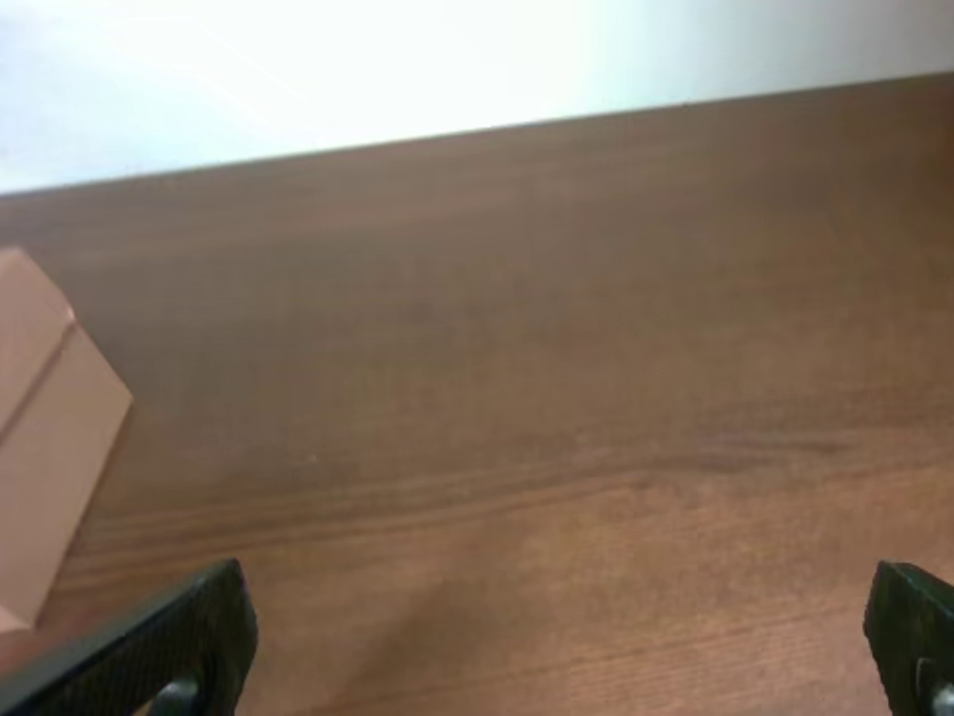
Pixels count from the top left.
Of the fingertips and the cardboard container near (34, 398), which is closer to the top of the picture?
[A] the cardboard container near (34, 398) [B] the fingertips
A
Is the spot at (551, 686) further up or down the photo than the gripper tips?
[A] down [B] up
A
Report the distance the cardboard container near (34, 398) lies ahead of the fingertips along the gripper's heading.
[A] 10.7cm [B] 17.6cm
B
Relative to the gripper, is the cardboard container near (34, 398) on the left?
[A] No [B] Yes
B
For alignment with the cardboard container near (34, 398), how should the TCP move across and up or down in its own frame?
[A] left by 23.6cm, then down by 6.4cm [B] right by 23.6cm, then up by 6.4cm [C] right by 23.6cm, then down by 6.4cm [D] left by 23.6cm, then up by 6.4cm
A
